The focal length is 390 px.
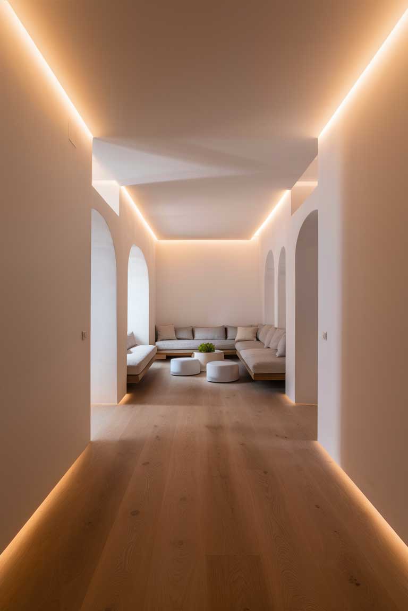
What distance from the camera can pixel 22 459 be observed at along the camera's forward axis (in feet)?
7.09

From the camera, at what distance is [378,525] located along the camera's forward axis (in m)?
2.27

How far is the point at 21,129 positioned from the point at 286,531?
273cm

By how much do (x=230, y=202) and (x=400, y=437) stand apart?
4.59 meters

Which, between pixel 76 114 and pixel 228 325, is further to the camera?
pixel 228 325

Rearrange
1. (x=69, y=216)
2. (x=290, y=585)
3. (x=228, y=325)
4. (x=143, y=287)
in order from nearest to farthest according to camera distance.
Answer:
1. (x=290, y=585)
2. (x=69, y=216)
3. (x=143, y=287)
4. (x=228, y=325)

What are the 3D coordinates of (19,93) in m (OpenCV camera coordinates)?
(-1.03, -1.18, 2.16)

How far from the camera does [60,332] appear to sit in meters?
2.82

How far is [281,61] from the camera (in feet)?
8.22

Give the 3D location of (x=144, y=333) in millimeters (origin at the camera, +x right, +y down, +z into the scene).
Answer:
(-1271, 599, 8336)

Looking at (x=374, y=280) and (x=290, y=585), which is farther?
(x=374, y=280)

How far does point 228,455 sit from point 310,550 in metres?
1.34

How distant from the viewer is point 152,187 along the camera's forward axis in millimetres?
5152

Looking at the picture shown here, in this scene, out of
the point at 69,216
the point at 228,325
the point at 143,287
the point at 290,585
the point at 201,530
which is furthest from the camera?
the point at 228,325

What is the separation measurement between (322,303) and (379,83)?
1775 mm

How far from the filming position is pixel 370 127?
2518 mm

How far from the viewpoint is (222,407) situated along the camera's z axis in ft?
16.0

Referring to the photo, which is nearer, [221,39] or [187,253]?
[221,39]

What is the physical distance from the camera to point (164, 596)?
1.70 m

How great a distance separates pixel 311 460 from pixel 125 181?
3798 millimetres

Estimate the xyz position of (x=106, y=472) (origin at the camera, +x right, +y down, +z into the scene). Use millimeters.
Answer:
(-755, 1295, 3010)

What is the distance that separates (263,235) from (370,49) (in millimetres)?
6171

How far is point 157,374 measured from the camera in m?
7.15
